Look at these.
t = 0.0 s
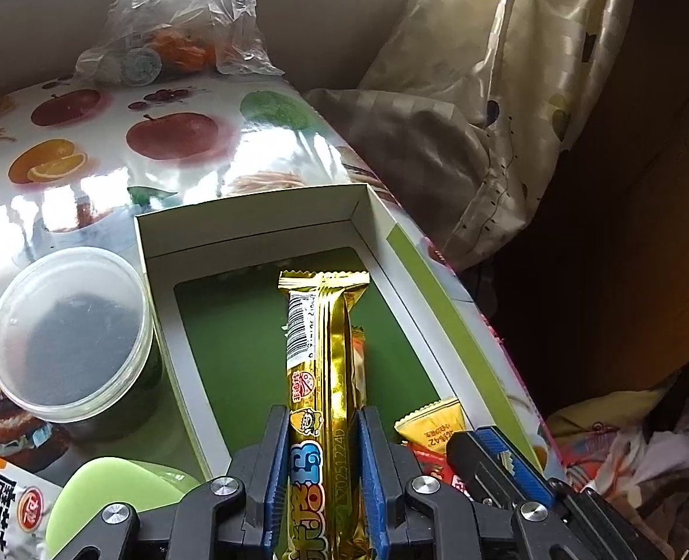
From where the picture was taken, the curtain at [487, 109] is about 45.9 cm away.
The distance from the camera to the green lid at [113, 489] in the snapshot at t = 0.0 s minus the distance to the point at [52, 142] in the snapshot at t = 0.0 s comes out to -15.6 cm.
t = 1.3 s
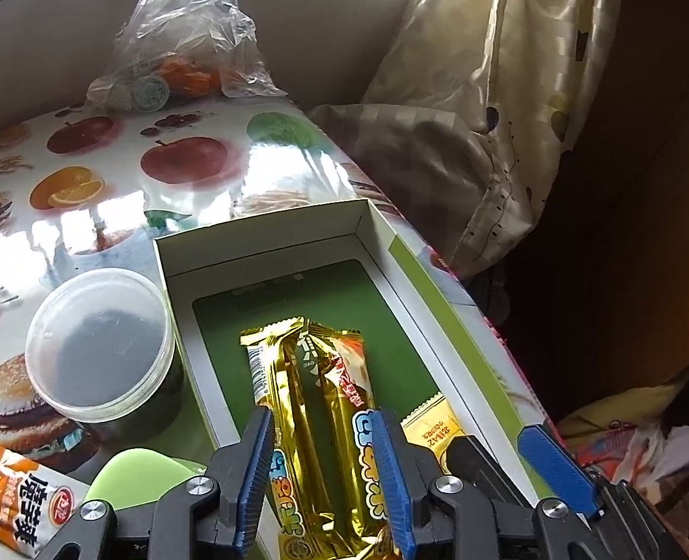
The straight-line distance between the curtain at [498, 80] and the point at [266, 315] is 49.0 cm.
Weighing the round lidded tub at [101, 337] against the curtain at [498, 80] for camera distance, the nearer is the round lidded tub.
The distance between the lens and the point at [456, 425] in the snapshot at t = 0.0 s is 16.6 cm.
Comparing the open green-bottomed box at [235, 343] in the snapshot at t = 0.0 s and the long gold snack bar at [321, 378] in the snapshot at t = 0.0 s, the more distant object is the open green-bottomed box.
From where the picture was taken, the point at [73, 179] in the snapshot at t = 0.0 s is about 20.8 cm away.
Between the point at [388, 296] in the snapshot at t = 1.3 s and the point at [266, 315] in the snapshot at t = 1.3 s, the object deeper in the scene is the point at [388, 296] in the snapshot at t = 1.3 s.
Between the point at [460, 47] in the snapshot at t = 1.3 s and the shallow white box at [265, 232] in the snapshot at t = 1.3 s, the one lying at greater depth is the point at [460, 47] in the snapshot at t = 1.3 s.
